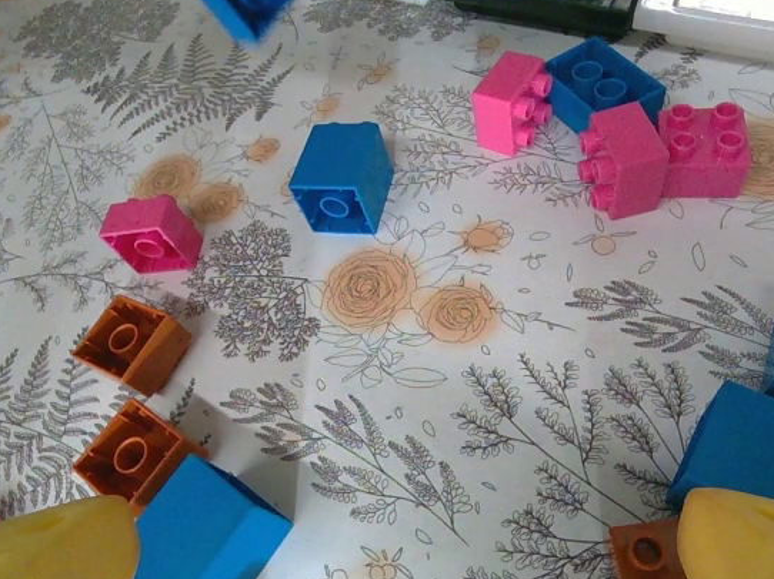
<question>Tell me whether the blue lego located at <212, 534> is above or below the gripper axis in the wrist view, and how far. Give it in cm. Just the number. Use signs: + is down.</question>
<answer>+5.9</answer>
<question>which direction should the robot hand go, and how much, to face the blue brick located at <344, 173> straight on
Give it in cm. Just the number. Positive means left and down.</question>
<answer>+2.3, -2.5</answer>
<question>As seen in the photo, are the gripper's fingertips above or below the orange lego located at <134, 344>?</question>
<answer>below</answer>
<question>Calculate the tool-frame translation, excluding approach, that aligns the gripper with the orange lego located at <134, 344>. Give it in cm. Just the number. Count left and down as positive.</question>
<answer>+10.7, +3.6</answer>
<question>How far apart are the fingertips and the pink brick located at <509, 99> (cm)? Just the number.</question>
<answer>19.2</answer>
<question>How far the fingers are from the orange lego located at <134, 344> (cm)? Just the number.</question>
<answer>17.1</answer>
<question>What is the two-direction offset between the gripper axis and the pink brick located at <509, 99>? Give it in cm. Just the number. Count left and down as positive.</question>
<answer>-4.6, -5.3</answer>
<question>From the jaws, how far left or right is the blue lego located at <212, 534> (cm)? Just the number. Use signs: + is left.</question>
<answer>+5.7</answer>
